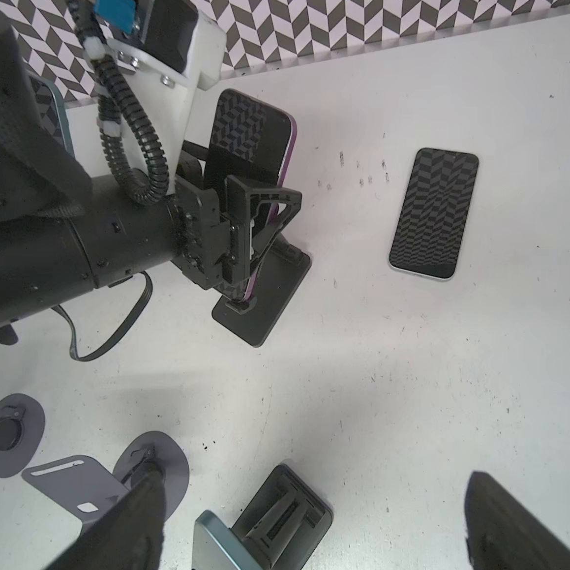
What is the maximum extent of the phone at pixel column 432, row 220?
Approximately 153mm
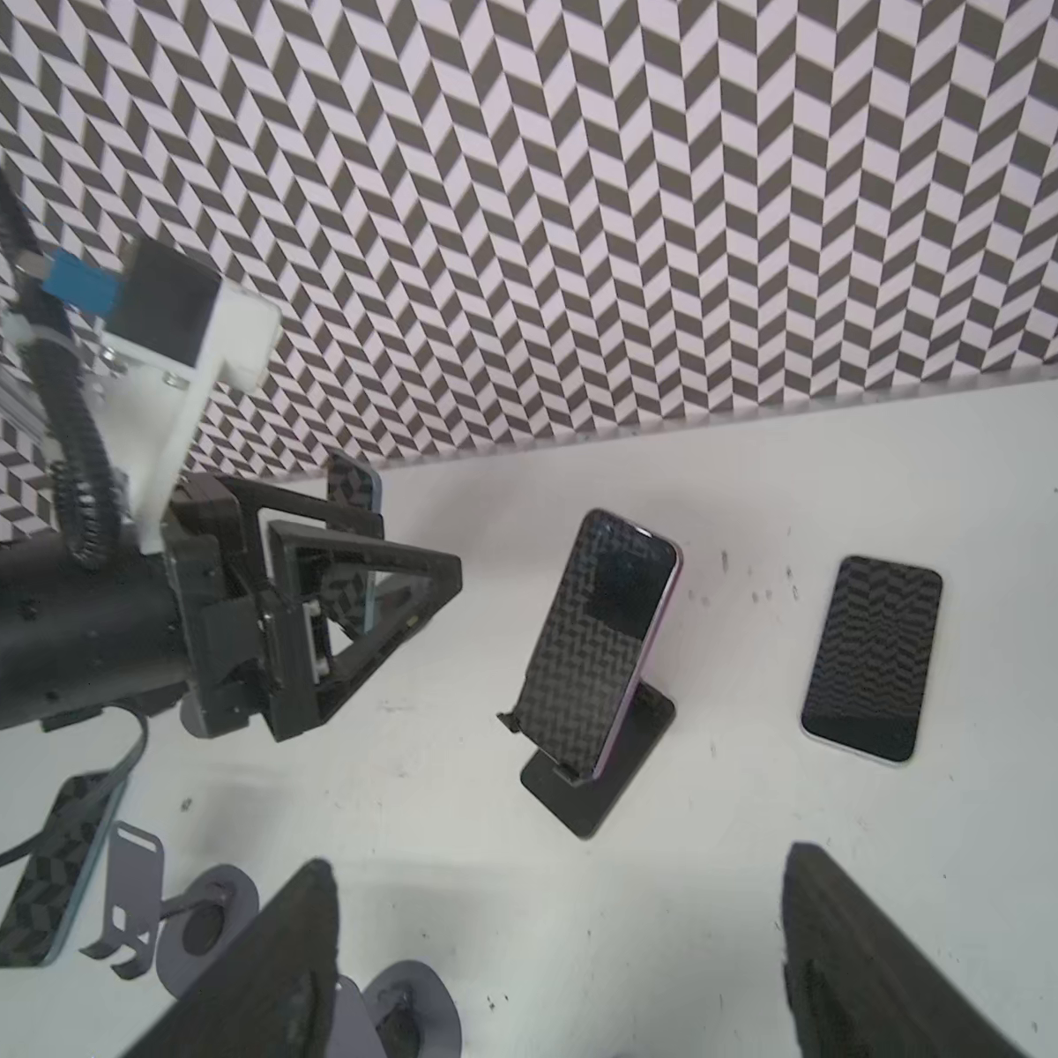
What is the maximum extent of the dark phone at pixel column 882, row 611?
Approximately 147mm
